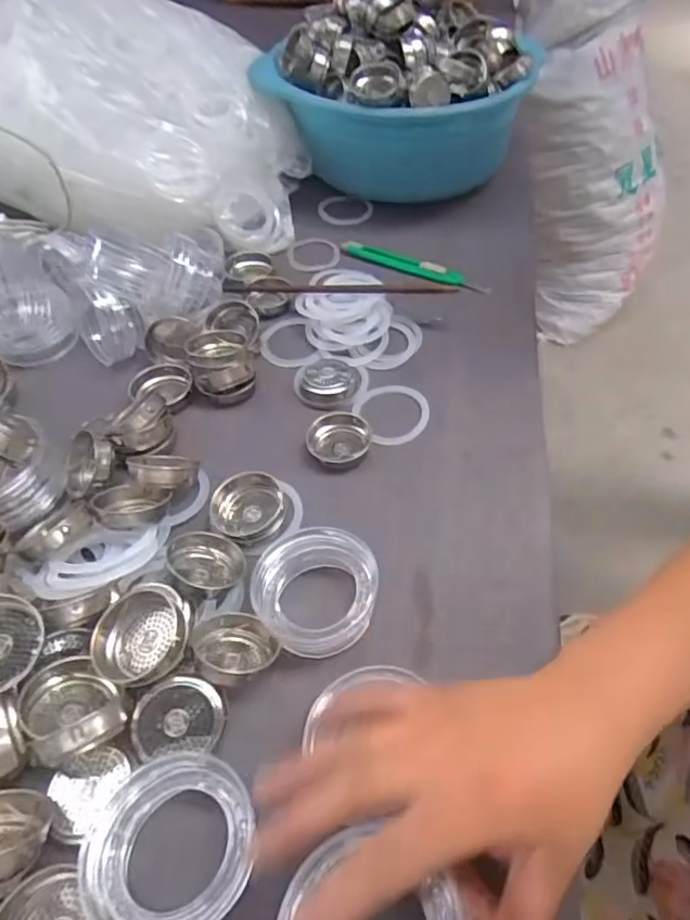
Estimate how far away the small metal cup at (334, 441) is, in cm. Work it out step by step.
Opposite edges: (305, 440), (371, 440)
True size parallel to the image plane ≈ 4.7 cm
Size in pixels = 371 - 305 = 66 px
Focal length ≈ 600 px
Distance = focal length * true size / size in pixels = 600 * 4.7 / 66 = 42.7 cm
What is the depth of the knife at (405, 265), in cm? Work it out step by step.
Opposite edges: (342, 245), (486, 290)
True size parallel to the image plane ≈ 14.4 cm
Size in pixels = sqrt((486 - 342)^2 + (290 - 245)^2) = 151 px
Distance = focal length * true size / size in pixels = 600 * 14.4 / 151 = 57.2 cm
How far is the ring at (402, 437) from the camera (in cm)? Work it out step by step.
Opposite edges: (355, 411), (430, 411)
True size parallel to the image plane ≈ 5.7 cm
Size in pixels = 430 - 355 = 75 px
Distance = focal length * true size / size in pixels = 600 * 5.7 / 75 = 45.6 cm
